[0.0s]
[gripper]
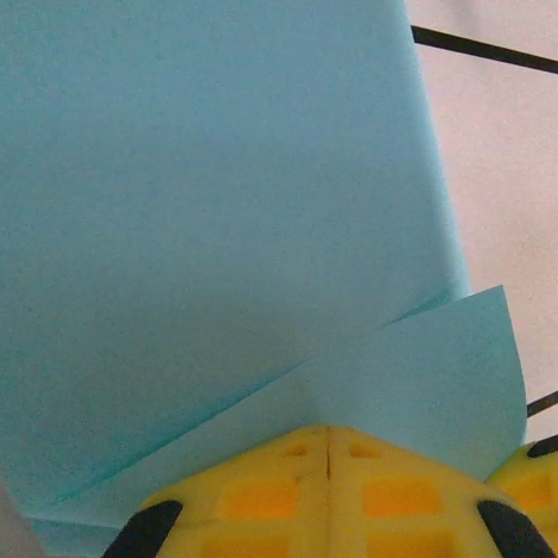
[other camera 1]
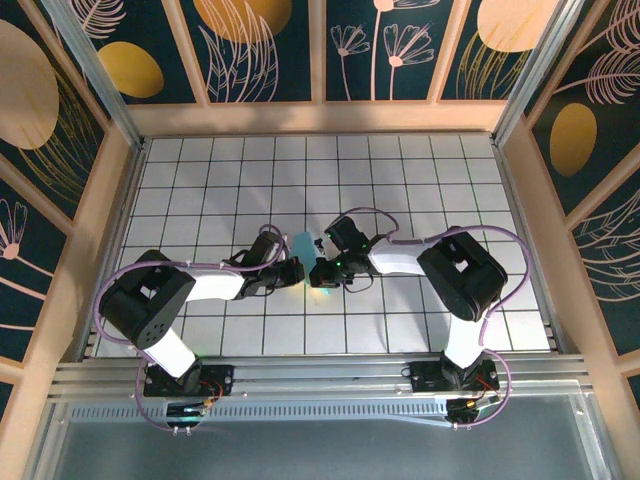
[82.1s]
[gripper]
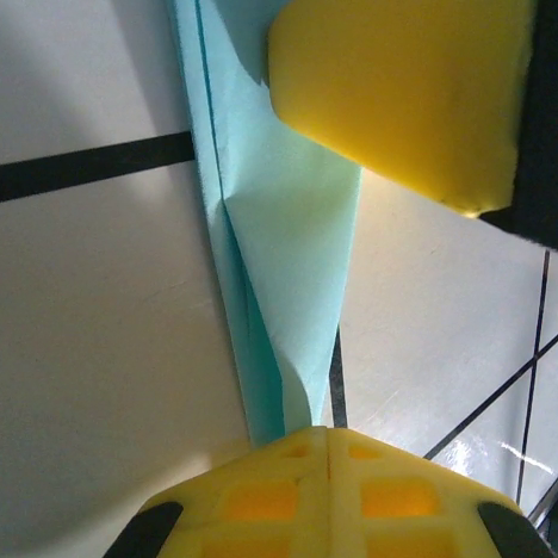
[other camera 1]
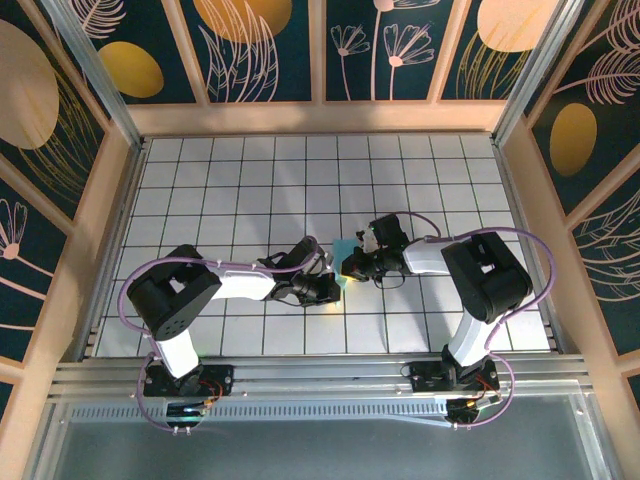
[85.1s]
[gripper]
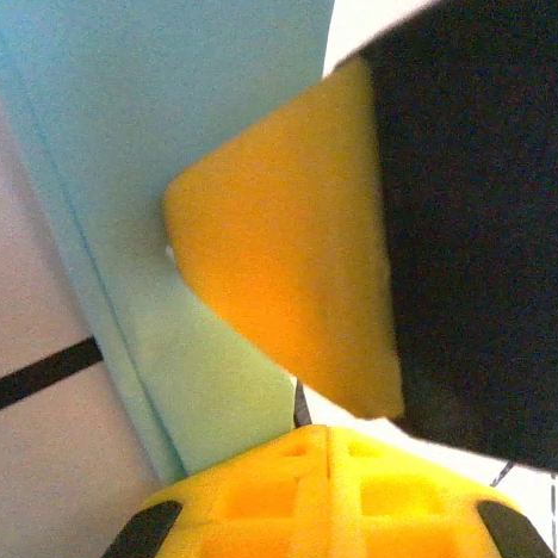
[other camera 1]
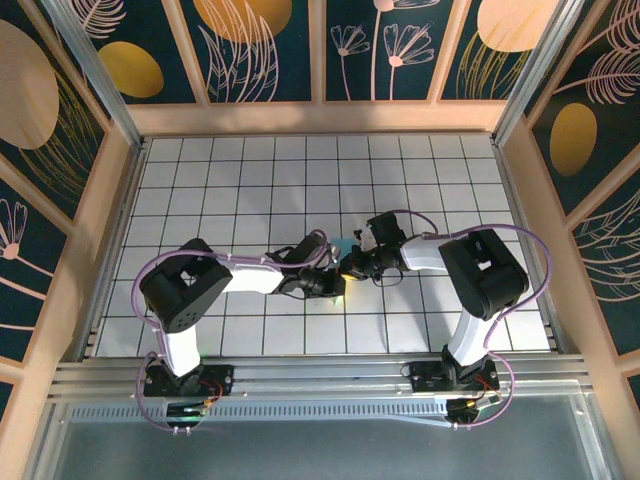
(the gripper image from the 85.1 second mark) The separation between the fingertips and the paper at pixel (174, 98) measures 6.9 cm.
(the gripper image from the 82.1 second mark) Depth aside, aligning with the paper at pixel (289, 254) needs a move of 0.6 cm to the left and 4.0 cm up.
